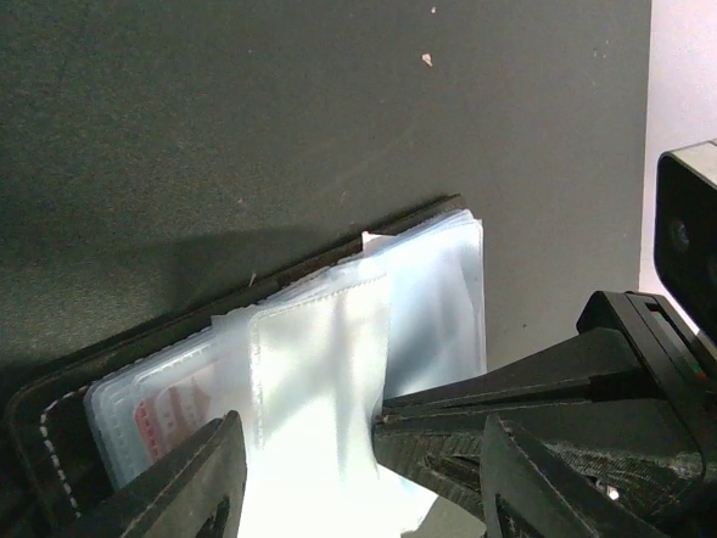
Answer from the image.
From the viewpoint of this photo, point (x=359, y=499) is five inches away.
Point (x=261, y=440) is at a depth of four inches.
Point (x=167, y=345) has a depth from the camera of four inches.
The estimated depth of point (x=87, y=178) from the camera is three inches.
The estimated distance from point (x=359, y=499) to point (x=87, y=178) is four inches.
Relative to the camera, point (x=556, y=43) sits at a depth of eleven inches.
